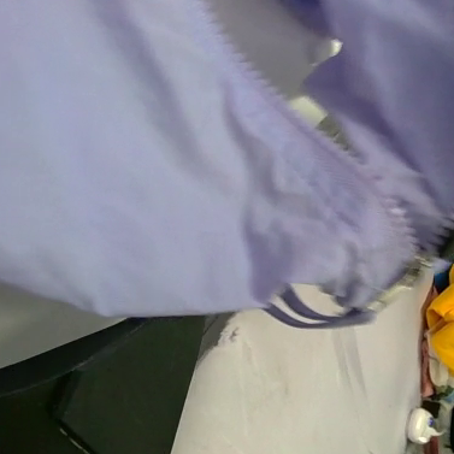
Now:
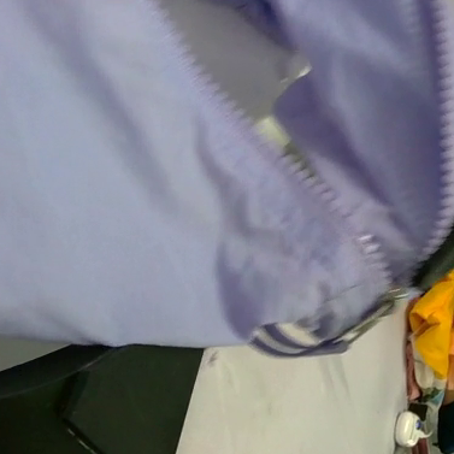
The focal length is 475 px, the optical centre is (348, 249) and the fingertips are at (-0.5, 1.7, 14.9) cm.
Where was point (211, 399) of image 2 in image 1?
[230, 374]
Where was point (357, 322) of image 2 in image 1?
[383, 290]
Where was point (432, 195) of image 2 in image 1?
out of view
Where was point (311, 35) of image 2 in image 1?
out of view
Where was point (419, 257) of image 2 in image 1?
[448, 224]
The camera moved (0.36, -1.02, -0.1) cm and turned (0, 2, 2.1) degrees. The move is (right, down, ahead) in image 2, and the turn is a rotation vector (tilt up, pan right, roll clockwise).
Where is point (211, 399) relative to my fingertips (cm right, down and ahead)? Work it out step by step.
Match in image 1: (230, 374)
Lens distortion: small
Corrected for the turn = (230, 374) rotated by (0, -2, -2.1) degrees = (217, 380)
Parallax in y = 380 - 399 = -19 px
Pixels from centre = 380 - 249 = 131 px
Depth = (focal length * move down - pixels from centre * move ahead) / parallax = (475 * (-1.02) - 131 * (-0.1)) / (-19) = (-484.5 - (-13.1)) / (-19) = -471.4 / (-19) = 24.8 cm
Right of the camera = (x - centre x) * depth / focal length = (211 - 348) * 24.8 / 475 = -7.2 cm
Down from the camera = (y - centre y) * depth / focal length = (399 - 249) * 24.8 / 475 = 7.8 cm
Offset = (right, down, depth) - fingertips = (-7.2, 7.8, 24.8) - (-0.5, 1.7, 14.9) = (-6.7, 6.1, 9.9) cm
If I closed now, would that point be between the fingertips? no
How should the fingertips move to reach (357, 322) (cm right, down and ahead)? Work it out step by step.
Match in image 1: (383, 290)
Lens distortion: small
Corrected for the turn = (383, 290) rotated by (0, -2, -2.1) degrees = (368, 289)
Parallax in y = 289 - 322 = -33 px
Pixels from centre = 289 - 249 = 40 px
Depth = (focal length * move down - pixels from centre * move ahead) / parallax = (475 * (-1.02) - 40 * (-0.1)) / (-33) = (-484.5 - (-4)) / (-33) = -480.5 / (-33) = 14.6 cm
Right of the camera = (x - centre x) * depth / focal length = (357 - 348) * 14.6 / 475 = 0.3 cm
Down from the camera = (y - centre y) * depth / focal length = (322 - 249) * 14.6 / 475 = 2.2 cm
Offset = (right, down, depth) - fingertips = (0.3, 2.2, 14.6) - (-0.5, 1.7, 14.9) = (0.8, 0.5, -0.3) cm
If I closed now, would that point be between the fingertips? yes
